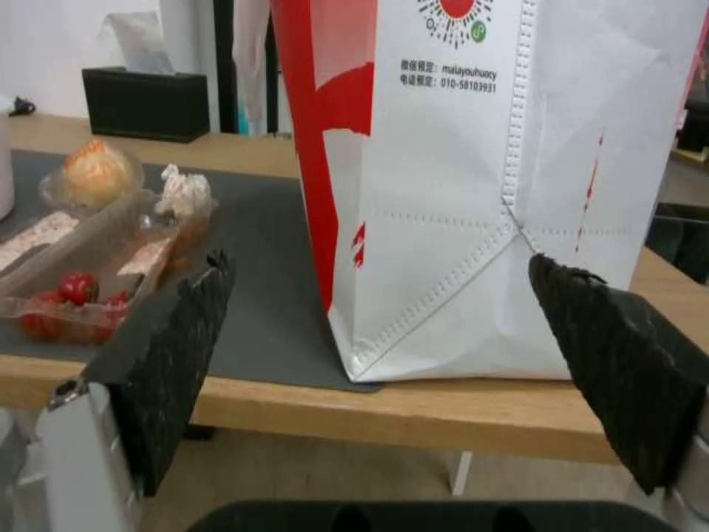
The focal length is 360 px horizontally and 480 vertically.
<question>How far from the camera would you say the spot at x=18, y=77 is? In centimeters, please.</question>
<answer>83.3</answer>
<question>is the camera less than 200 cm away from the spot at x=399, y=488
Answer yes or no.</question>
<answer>Yes.</answer>
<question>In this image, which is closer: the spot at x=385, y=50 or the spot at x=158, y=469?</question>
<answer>spot at x=158, y=469</answer>
